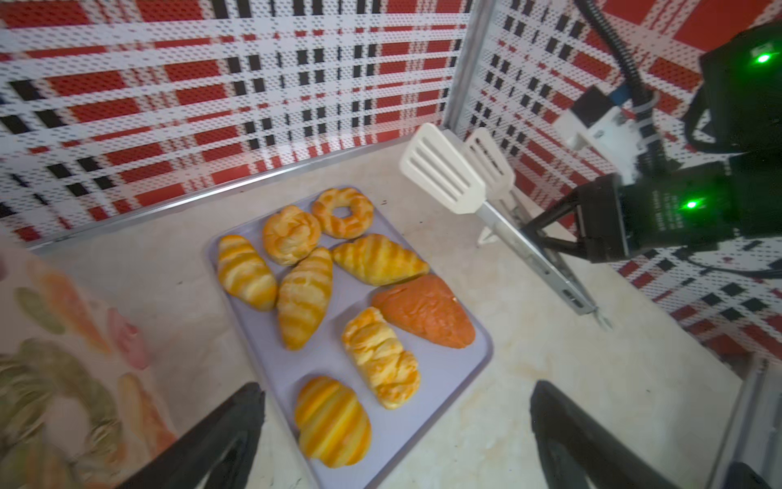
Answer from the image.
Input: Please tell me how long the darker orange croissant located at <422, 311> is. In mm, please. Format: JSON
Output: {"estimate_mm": 124}
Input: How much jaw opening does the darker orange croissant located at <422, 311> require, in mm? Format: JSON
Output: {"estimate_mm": 82}
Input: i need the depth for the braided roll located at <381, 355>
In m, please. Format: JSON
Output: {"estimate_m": 0.319}
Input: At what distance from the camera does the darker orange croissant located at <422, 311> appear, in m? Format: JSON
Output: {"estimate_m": 0.362}
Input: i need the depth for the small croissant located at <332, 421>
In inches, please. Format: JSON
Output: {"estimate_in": 10.8}
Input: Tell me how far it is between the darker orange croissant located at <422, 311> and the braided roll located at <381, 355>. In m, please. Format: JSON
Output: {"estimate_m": 0.078}
